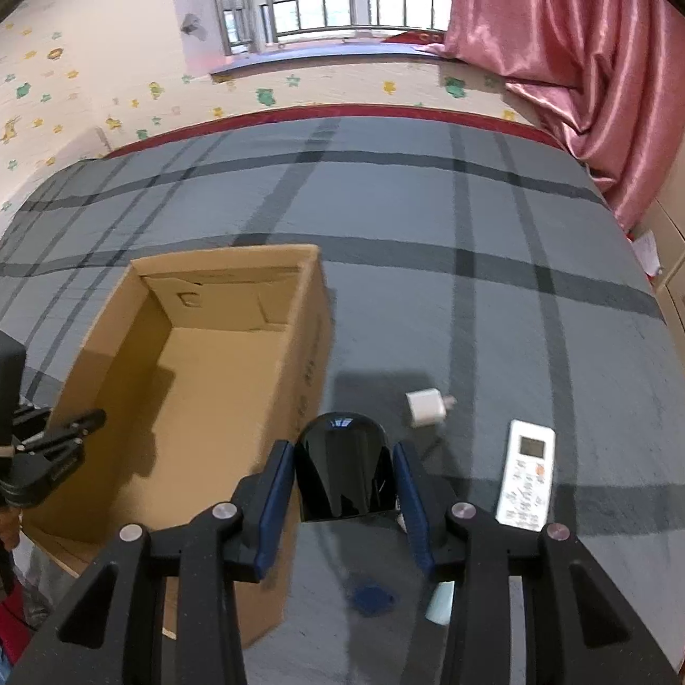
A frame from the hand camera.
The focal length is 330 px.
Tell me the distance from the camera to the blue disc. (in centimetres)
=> 20.9 cm
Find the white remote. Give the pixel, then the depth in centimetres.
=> x=527, y=474, 23.9 cm
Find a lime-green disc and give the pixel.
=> I can't spot any lime-green disc.
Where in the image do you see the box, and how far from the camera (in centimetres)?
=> x=224, y=369, 33.4 cm
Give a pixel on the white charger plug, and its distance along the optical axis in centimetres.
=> x=424, y=407, 27.6 cm
